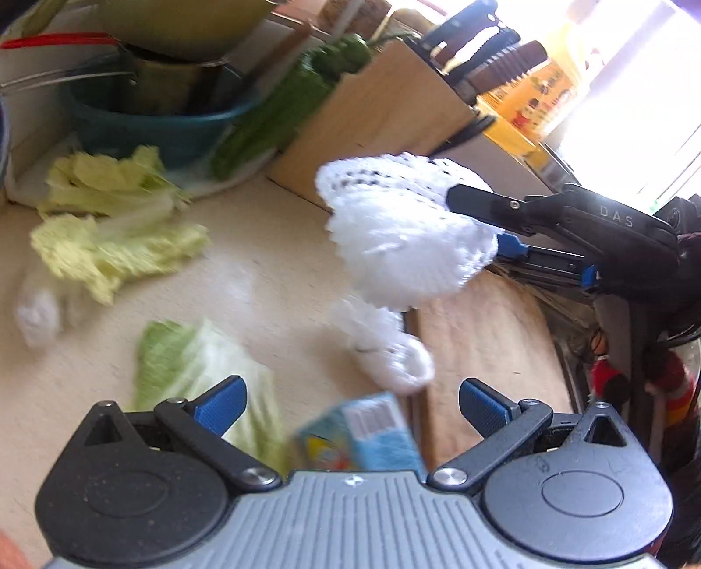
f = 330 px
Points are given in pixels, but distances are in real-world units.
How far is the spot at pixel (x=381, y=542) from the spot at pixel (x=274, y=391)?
Close to 7.8 in.

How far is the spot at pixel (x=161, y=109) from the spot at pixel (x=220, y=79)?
Close to 3.3 in.

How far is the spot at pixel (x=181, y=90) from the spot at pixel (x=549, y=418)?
Close to 13.9 in.

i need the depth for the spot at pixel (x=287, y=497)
2.2 in, roughly.

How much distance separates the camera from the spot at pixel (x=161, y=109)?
9.1 in from the camera.

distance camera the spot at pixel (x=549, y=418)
The camera is 3.1 in from the spot at pixel (x=549, y=418).

